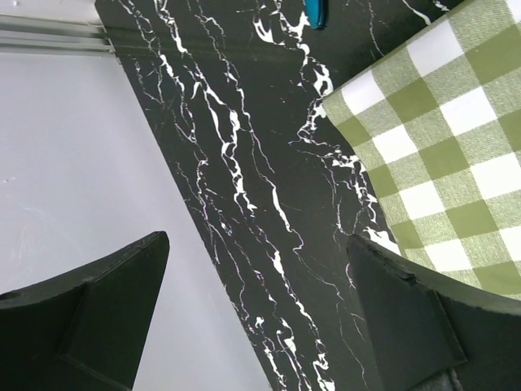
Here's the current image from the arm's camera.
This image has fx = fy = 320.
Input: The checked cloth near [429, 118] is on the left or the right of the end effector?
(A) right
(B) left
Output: A
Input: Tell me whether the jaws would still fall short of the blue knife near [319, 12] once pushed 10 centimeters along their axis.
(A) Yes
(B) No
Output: A
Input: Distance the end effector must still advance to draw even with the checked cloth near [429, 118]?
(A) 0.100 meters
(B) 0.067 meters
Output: A
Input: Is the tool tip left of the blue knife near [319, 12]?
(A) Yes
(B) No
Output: A
